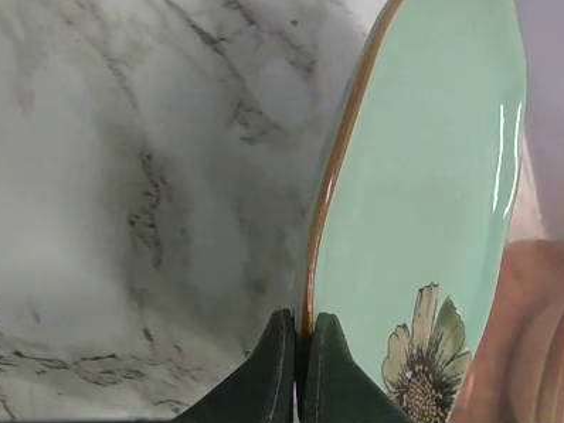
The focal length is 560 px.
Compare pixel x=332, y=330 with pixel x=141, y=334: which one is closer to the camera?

pixel x=332, y=330

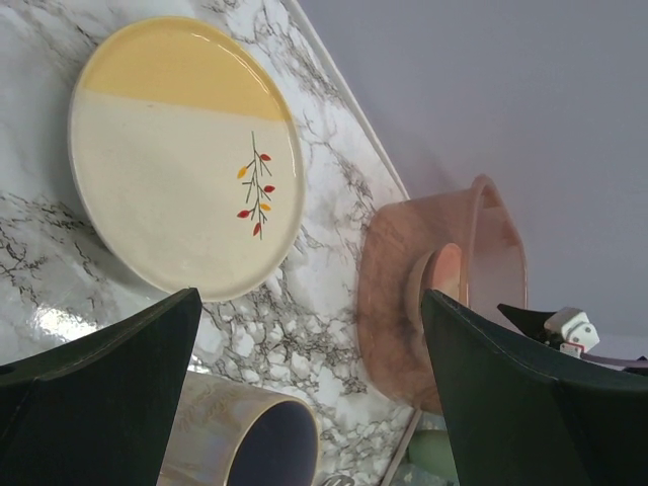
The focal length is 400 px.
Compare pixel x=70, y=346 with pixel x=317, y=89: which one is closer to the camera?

pixel x=70, y=346

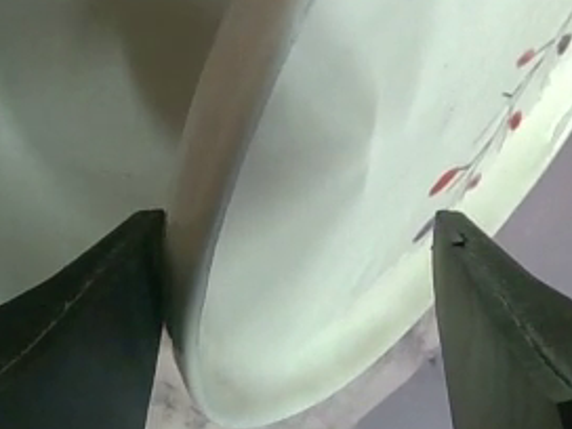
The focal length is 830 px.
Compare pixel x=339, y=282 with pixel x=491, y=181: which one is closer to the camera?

pixel x=339, y=282

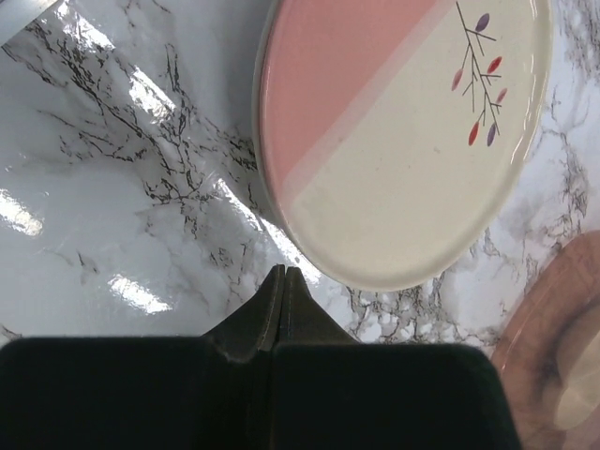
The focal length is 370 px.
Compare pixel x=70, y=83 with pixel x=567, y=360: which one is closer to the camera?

pixel x=70, y=83

